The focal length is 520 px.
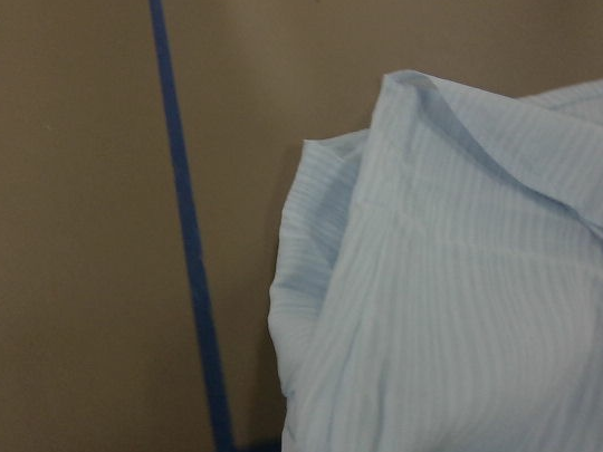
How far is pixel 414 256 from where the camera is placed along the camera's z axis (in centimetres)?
27.1

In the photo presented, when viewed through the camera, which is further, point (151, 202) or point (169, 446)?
point (151, 202)

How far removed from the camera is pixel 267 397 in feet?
0.809

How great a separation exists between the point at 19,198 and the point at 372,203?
0.691 feet

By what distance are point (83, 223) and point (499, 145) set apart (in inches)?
9.70

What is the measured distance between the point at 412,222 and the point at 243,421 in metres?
0.133

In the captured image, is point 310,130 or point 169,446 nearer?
point 169,446

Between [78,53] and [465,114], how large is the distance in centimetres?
27.0

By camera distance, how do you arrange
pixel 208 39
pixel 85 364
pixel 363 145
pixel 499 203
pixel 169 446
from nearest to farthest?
pixel 169 446, pixel 85 364, pixel 499 203, pixel 363 145, pixel 208 39

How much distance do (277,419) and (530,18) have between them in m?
0.312

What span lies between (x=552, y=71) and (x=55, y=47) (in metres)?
0.343

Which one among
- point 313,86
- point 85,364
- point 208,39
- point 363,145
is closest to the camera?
point 85,364

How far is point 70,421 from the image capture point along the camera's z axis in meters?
0.246

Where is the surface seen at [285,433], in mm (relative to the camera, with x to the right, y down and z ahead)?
(-7, 95, 238)

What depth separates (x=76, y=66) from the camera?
361 mm

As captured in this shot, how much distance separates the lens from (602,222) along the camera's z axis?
277 millimetres

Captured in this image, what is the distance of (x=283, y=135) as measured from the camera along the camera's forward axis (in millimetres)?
322

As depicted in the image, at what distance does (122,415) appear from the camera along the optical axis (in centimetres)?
24.6

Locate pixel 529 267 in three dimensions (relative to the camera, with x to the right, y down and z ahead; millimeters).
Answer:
(116, 21, 267)

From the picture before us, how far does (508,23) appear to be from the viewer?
0.359 m

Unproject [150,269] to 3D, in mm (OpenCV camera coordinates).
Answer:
(-83, 24, 282)

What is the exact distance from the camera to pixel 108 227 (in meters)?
0.297

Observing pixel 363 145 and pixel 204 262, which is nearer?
pixel 204 262
